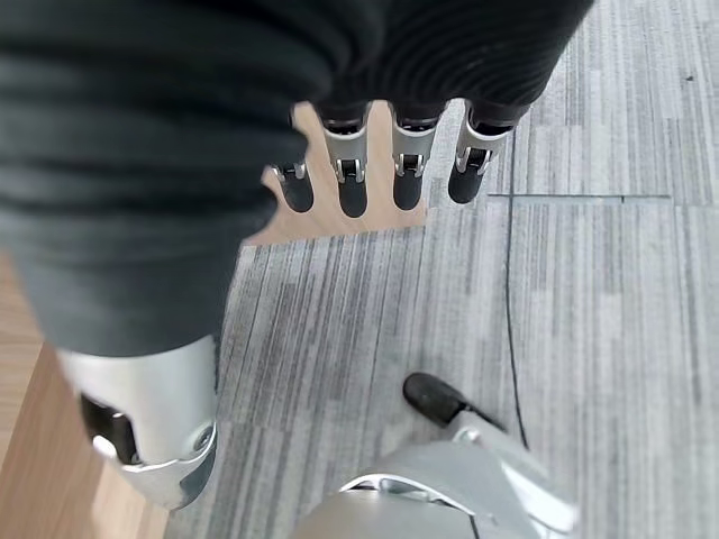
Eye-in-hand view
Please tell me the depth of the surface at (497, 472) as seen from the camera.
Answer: approximately 12.1 inches
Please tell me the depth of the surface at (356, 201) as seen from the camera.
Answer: approximately 7.6 inches
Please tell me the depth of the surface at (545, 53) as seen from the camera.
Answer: approximately 2.4 inches
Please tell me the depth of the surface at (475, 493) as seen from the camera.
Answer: approximately 8.9 inches
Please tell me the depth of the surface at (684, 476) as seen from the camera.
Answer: approximately 19.7 inches
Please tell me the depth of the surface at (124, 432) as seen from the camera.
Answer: approximately 2.5 inches
